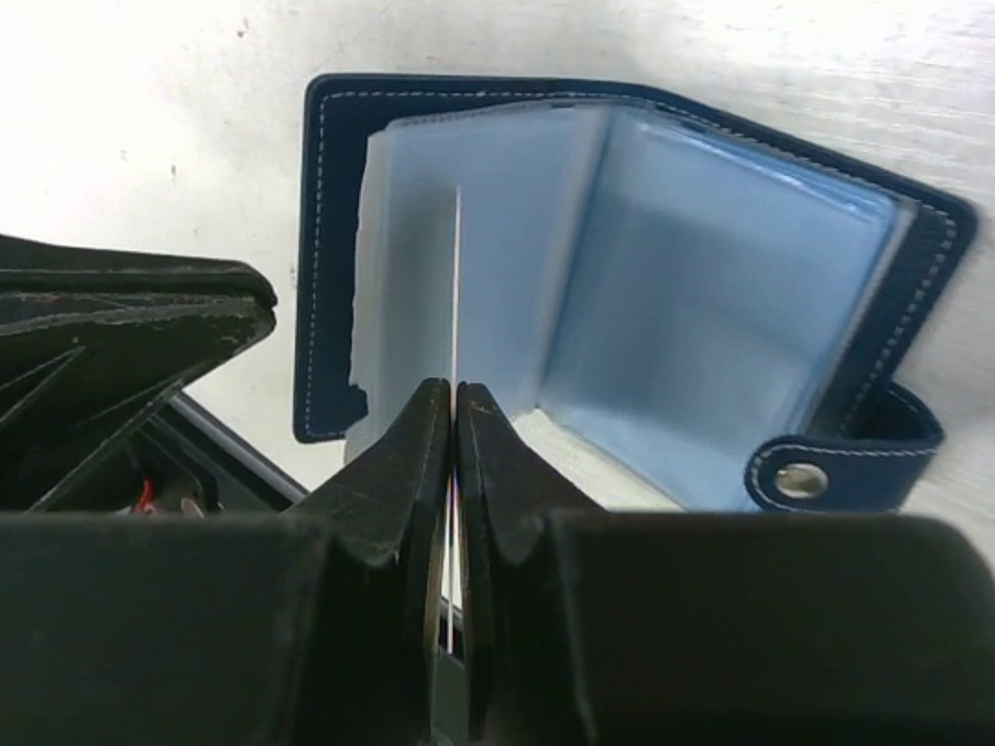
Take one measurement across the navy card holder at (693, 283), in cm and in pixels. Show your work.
Physical size: about 13.8 cm
Edges: (301, 236), (913, 337)
Size in pixels = sqrt((913 - 301)^2 + (337 - 236)^2) = 620 px
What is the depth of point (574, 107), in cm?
17.2
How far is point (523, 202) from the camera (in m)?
0.177
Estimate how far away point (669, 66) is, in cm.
16.9
